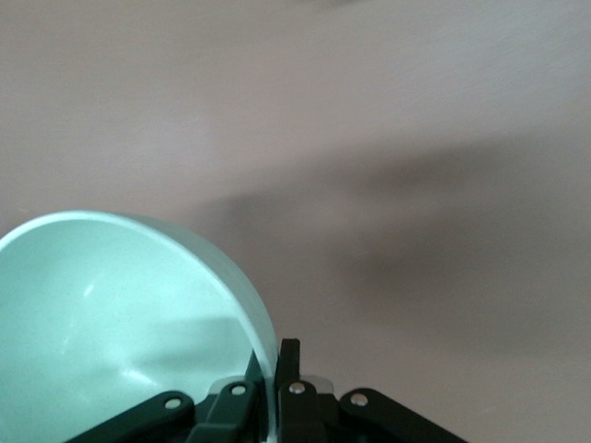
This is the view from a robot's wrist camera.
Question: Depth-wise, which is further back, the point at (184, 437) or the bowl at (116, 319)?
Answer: The bowl at (116, 319).

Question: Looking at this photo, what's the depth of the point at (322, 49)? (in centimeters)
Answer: 23.3 cm.

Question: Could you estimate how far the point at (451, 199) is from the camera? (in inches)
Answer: 8.9 in.

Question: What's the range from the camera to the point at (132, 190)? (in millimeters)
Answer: 330 mm.

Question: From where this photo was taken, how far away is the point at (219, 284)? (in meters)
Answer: 0.125 m.

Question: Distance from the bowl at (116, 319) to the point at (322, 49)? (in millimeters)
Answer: 193 mm.

